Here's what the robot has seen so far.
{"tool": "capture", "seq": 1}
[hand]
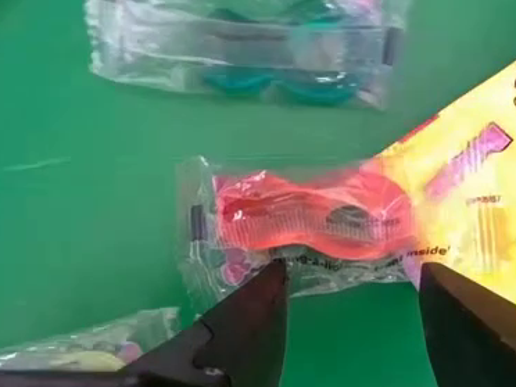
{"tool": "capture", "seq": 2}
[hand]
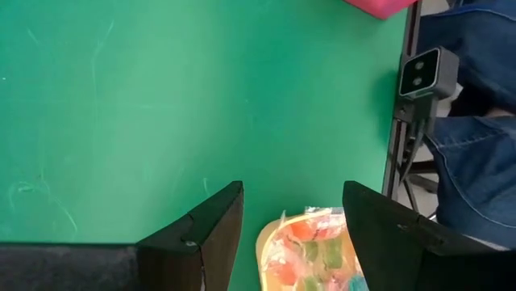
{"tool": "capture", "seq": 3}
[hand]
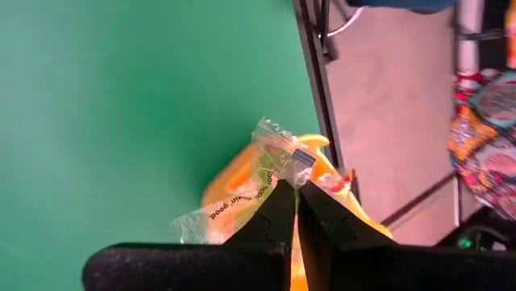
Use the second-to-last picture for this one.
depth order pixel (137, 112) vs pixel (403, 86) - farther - pixel (403, 86)
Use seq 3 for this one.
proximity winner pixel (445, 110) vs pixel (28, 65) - pixel (28, 65)
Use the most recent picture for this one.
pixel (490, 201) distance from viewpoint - 1675 mm
